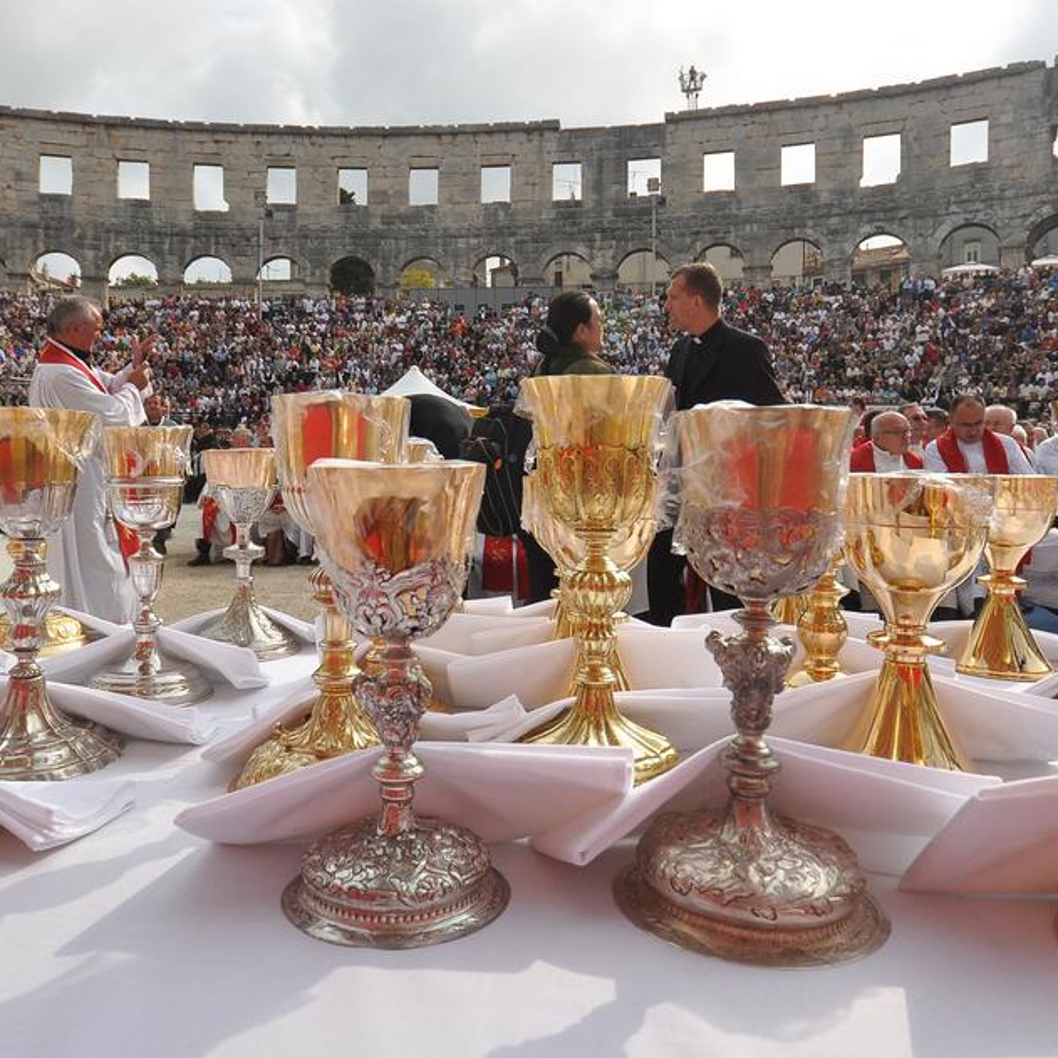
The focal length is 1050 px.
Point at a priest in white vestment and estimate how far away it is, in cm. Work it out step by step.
Pixel: (111, 408)
Edge pixels: (77, 295), (99, 614)
Apparent size = sqrt((99 - 77)**2 + (614 - 295)**2) = 320 px
Physical size ~ 140.9 cm
Distance from the camera = focal length * physical size / apparent size = 1050 * 140.9 / 320 = 462.3 cm
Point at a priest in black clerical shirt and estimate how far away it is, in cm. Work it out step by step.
Pixel: (698, 384)
Edge pixels: (668, 624), (715, 272)
Apparent size = sqrt((715 - 668)**2 + (624 - 272)**2) = 355 px
Physical size ~ 142.0 cm
Distance from the camera = focal length * physical size / apparent size = 1050 * 142.0 / 355 = 420.0 cm
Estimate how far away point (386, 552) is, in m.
1.12
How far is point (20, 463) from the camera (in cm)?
169.2
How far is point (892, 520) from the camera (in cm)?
143.0
